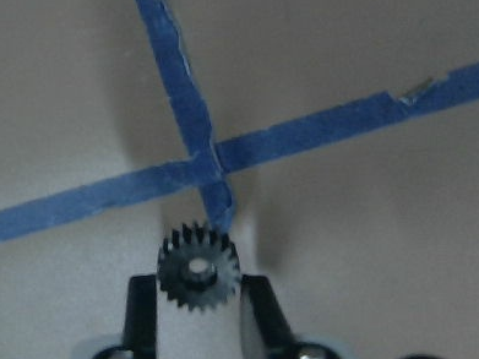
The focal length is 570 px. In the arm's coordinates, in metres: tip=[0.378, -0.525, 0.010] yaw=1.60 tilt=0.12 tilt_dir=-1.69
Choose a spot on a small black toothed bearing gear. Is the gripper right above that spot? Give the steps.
Small black toothed bearing gear: pixel (197, 259)
Spot straight below the gripper: (198, 305)
Gap right in the picture ≈ -0.001 m
Gap up in the picture ≈ 0.013 m
Picture right, in the arm's axes = (cos(yaw), sin(yaw)) = (cos(1.60), sin(1.60)) = (-0.029, 1.000)
Picture up, in the arm's axes = (-sin(yaw), cos(yaw)) = (-1.000, -0.029)
Move = gap right × picture right + gap up × picture up = -0.001 × (-0.029, 1.000) + 0.013 × (-1.000, -0.029) = (-0.013, -0.001) m
Goal = tip + move = (0.378, -0.525) + (-0.013, -0.001) = (0.365, -0.526) m
Length of the move = √((-0.013)² + (-0.001)²) = 0.013 m
Lined up (within 0.02 m)? 0.013 < 0.02, so yes
